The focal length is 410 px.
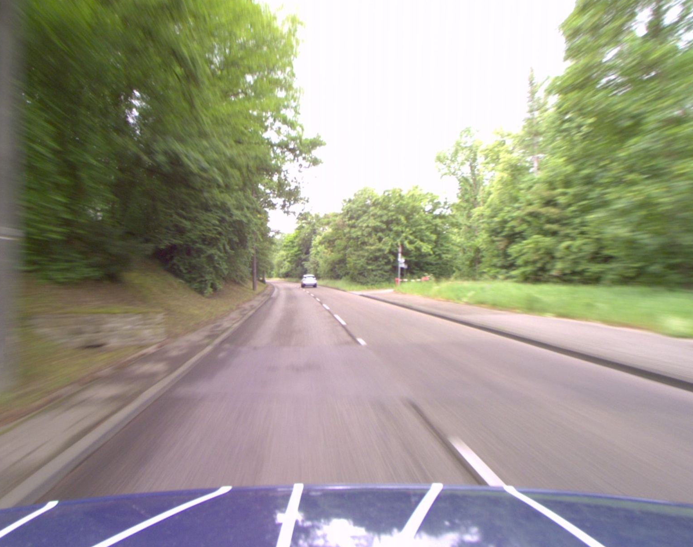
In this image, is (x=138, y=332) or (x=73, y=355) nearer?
(x=73, y=355)

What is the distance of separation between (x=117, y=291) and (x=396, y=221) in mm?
31330

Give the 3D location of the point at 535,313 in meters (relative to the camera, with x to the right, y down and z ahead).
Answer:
(6.11, 1.34, 14.41)

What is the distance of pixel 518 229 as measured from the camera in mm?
29254

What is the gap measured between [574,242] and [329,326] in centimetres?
1712

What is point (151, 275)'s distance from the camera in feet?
50.0

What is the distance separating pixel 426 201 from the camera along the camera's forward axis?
41.6 metres

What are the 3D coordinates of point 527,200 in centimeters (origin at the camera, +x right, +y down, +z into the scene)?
(1127, -461, 2775)

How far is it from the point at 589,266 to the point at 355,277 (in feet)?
89.5

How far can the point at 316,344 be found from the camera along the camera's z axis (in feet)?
34.0

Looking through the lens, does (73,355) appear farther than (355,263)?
No

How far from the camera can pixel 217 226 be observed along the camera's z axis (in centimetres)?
1940

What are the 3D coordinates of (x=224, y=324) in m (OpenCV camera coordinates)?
(-4.11, 1.69, 13.19)

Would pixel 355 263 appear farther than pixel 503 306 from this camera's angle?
Yes

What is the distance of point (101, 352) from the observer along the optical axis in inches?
297

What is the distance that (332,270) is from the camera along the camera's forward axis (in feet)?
187

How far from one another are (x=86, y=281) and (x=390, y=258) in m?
31.1

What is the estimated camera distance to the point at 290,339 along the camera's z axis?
1073 centimetres

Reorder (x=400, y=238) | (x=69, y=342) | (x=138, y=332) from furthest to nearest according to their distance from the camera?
(x=400, y=238) > (x=138, y=332) > (x=69, y=342)

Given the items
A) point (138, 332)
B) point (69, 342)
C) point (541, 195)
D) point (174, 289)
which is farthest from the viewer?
point (541, 195)

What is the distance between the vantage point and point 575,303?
14369 millimetres

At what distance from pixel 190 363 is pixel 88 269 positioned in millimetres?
4340

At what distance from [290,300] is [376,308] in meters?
7.70
